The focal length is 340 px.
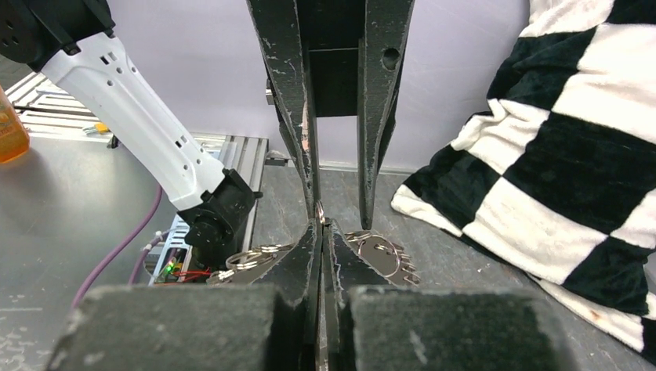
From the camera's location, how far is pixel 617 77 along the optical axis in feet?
1.460

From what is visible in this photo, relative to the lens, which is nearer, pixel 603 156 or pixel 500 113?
pixel 603 156

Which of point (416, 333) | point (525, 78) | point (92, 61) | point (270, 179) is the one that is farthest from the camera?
point (270, 179)

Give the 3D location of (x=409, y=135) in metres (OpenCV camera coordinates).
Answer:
(0.180, -0.110, 0.749)

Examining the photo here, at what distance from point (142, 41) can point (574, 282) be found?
0.817 meters

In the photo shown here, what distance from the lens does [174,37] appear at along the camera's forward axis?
0.600 m

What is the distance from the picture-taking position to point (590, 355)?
0.474m

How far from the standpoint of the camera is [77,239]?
0.500 meters

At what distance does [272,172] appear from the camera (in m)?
0.673

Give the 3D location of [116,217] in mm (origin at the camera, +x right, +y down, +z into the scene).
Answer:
(-339, 52, 538)

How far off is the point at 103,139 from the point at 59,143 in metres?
0.075

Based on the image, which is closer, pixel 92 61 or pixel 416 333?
pixel 416 333

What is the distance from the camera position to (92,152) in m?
0.642

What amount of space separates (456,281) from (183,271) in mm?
416

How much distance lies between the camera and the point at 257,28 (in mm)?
143

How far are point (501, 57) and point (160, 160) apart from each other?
2.022ft

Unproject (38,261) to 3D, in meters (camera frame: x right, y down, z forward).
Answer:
(-0.405, 0.106, 0.467)

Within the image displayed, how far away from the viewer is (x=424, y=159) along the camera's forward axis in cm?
79.4

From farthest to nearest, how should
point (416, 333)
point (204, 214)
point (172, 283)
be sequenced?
point (172, 283)
point (204, 214)
point (416, 333)

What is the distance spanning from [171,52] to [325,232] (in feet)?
2.060

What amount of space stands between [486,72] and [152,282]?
68.1 centimetres

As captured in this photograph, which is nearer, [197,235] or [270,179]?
[197,235]

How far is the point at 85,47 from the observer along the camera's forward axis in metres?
0.313
